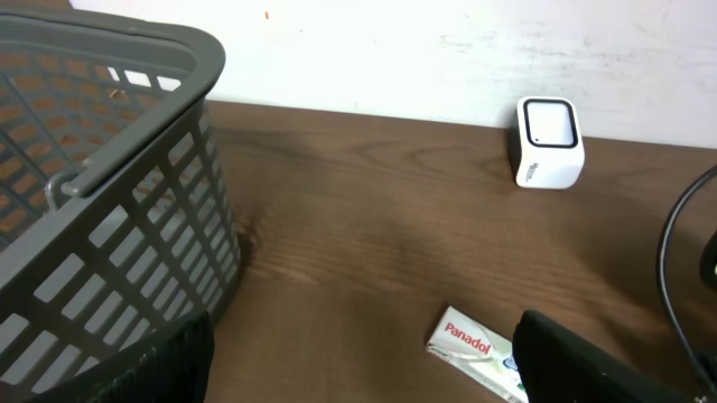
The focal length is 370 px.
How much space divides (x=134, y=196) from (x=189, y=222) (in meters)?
0.055

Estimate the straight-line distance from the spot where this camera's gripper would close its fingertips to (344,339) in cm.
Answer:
32.5

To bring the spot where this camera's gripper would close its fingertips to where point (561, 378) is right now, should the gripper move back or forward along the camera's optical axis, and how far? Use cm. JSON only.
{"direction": "back", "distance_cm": 2.1}

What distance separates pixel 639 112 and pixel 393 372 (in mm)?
544

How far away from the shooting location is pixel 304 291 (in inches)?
17.08

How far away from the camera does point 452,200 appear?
1.720 ft

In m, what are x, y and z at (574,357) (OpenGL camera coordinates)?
(0.041, -0.030, -0.069)

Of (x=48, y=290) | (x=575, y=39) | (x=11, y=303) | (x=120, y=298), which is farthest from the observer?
(x=575, y=39)

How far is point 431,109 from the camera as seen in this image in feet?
2.061

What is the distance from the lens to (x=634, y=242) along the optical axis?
1.567 ft

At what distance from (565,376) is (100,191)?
209 millimetres

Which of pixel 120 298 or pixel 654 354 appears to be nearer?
pixel 120 298

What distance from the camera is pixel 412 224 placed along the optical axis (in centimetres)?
49.8

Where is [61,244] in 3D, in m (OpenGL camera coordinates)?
(-0.145, -0.021, -0.174)

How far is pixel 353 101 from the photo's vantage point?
646 mm

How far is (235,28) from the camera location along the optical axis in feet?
1.918

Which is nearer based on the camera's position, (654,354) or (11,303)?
(11,303)

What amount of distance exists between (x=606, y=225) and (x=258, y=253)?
47.2 centimetres

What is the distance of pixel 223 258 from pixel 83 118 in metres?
0.201

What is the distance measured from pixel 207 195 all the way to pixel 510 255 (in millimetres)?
366

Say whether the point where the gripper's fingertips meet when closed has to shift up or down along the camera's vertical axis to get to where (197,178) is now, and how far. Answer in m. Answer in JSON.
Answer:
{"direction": "up", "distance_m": 0.052}

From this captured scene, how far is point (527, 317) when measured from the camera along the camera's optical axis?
9.0 centimetres

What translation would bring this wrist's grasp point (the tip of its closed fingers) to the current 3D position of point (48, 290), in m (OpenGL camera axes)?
(-0.166, -0.014, -0.097)

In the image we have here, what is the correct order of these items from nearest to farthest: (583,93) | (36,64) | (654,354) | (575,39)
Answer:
1. (36,64)
2. (654,354)
3. (575,39)
4. (583,93)

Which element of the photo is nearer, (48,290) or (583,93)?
(48,290)

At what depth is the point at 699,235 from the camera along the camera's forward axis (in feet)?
1.580

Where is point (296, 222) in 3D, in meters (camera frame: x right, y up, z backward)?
(-0.089, -0.028, -0.501)
